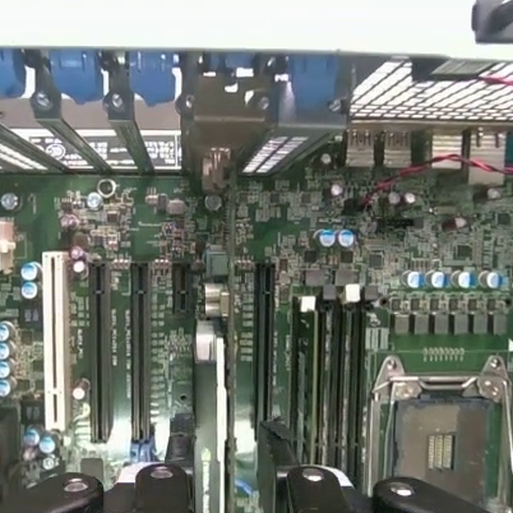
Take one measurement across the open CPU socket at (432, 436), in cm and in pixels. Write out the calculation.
Physical size ≈ 7.7 cm
Edge pixels: (369, 436), (512, 436)
Apparent size = 512 − 369 = 143 px
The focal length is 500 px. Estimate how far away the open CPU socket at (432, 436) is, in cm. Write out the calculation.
Distance from the camera = focal length × physical size ÷ apparent size = 500 × 7.7 ÷ 143 = 26.9 cm
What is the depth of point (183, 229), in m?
0.251
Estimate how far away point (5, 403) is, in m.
0.250
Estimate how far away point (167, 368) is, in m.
0.255
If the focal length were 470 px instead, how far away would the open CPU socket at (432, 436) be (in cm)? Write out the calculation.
Distance from the camera = focal length × physical size ÷ apparent size = 470 × 7.7 ÷ 143 = 25.3 cm
